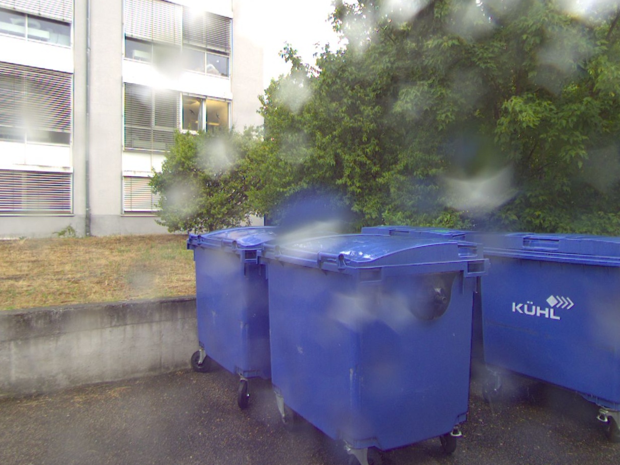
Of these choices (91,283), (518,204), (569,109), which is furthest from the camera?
(518,204)

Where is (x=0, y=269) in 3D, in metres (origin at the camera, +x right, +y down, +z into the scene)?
(-4.23, 0.49, 6.50)

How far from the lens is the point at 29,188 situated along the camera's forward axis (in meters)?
14.6

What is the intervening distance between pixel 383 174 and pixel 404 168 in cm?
60

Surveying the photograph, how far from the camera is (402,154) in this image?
821 cm

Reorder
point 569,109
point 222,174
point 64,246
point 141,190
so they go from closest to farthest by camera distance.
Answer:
point 569,109 < point 64,246 < point 222,174 < point 141,190

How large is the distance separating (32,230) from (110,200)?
2632mm

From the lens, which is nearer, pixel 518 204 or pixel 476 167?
pixel 518 204

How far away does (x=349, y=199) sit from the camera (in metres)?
8.32

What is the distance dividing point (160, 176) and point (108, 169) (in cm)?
318

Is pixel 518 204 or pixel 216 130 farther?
pixel 216 130

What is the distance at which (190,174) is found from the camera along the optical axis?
13293 mm

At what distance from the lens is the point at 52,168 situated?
14998 mm

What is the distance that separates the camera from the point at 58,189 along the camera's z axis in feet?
49.5

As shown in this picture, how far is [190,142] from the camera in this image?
13.6m

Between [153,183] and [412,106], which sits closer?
[412,106]

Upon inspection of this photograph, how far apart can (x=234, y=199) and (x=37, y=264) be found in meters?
8.23

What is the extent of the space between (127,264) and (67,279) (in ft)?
5.18

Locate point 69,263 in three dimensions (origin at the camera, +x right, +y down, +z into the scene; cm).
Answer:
(-370, 47, 741)

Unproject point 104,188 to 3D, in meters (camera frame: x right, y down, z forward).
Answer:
(-6.89, -1.40, 16.14)

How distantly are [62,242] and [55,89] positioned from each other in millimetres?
6177

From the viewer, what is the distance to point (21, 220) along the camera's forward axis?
14512 millimetres

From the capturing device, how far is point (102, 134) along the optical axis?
16038 mm
